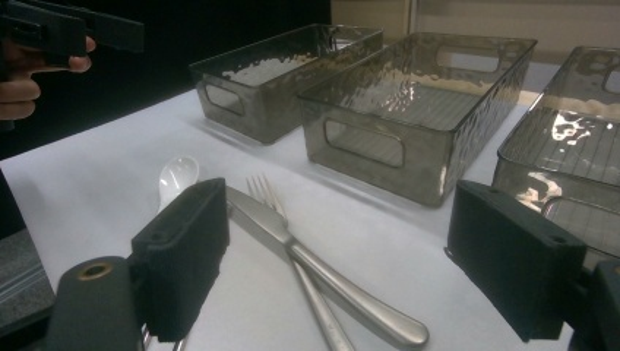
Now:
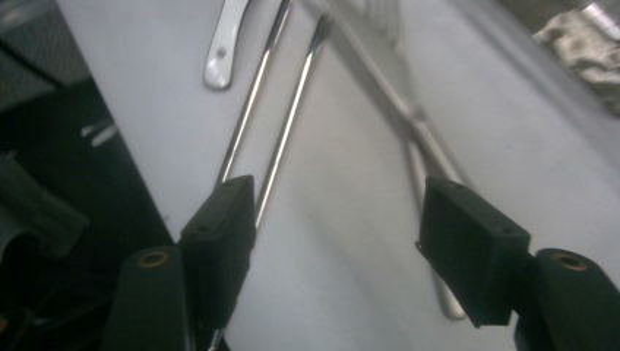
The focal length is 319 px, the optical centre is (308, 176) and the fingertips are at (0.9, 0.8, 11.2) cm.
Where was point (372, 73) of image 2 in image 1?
[261, 227]
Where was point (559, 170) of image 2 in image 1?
[407, 249]
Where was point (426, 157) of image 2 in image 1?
[304, 268]
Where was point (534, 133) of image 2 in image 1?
[383, 233]
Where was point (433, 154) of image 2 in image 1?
[306, 263]
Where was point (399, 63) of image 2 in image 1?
[274, 216]
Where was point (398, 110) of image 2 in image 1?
[279, 243]
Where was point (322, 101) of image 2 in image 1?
[233, 253]
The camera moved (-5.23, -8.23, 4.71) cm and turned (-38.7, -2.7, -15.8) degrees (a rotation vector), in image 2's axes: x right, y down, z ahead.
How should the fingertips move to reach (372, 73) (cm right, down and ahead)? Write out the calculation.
In image 1: (261, 227)
Lens distortion: small
Corrected for the turn = (261, 227) rotated by (38.7, 2.7, 15.8) degrees = (291, -18)
Shift in y = -18 - 73 = -91 px
Pixels from centre = -18 - 176 = -194 px
Depth = (focal length * move down - pixels from centre * move ahead) / shift = (319 * (-8.23) - (-194) * 4.71) / (-91) = (-2625.37 - (-913.74)) / (-91) = -1711.63 / (-91) = 18.8 cm
Right of the camera = (x - centre x) * depth / focal length = (372 - 308) * 18.8 / 319 = 3.8 cm
Down from the camera = (y - centre y) * depth / focal length = (73 - 176) * 18.8 / 319 = -6.1 cm
Offset = (right, down, depth) - fingertips = (3.8, -6.1, 18.8) - (0.9, 0.8, 11.2) = (2.9, -6.9, 7.6) cm
Between the fingers? no
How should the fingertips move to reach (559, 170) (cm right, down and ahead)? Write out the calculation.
In image 1: (407, 249)
Lens distortion: small
Corrected for the turn = (407, 249) rotated by (38.7, 2.7, 15.8) degrees = (436, 54)
Shift in x = 436 - 559 = -123 px
Pixels from centre = 436 - 308 = 128 px
Depth = (focal length * move right - pixels from centre * move ahead) / shift = (319 * (-5.23) - 128 * 4.71) / (-123) = (-1668.37 - 602.88) / (-123) = -2271.25 / (-123) = 18.5 cm
Right of the camera ~ 14.7 cm
Down from the camera ~ -0.4 cm
Offset = (right, down, depth) - fingertips = (14.7, -0.4, 18.5) - (0.9, 0.8, 11.2) = (13.8, -1.2, 7.3) cm
Between the fingers? no
